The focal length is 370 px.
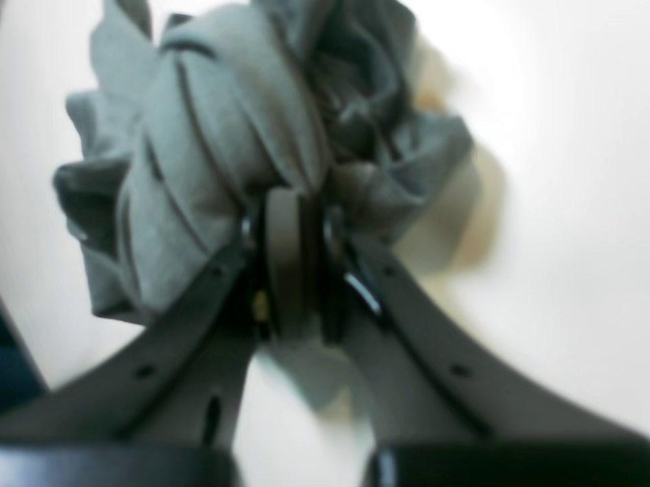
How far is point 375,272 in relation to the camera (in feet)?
0.273

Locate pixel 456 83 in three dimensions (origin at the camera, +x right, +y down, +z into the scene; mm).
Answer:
(48, -59, 140)

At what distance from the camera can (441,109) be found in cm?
14.0

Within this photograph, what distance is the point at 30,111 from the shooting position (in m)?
0.379

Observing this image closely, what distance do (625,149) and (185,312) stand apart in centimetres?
12.8

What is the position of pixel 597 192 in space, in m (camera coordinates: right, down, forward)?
(0.080, -0.015, 0.113)

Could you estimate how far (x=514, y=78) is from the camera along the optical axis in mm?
130

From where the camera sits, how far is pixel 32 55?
15.30 inches

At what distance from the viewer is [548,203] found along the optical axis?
0.120 meters

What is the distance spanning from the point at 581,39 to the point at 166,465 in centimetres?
15.6

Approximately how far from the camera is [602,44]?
11.8cm

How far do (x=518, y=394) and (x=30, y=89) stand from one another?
0.514 metres

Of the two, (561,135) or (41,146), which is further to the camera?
(41,146)

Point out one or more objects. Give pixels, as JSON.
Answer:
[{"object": "t-shirt", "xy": [198, 135]}]

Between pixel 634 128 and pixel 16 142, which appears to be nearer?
pixel 634 128

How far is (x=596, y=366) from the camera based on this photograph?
0.110 m

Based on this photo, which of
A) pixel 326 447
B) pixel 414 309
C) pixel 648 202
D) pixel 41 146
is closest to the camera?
pixel 414 309

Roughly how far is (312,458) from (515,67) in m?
0.170
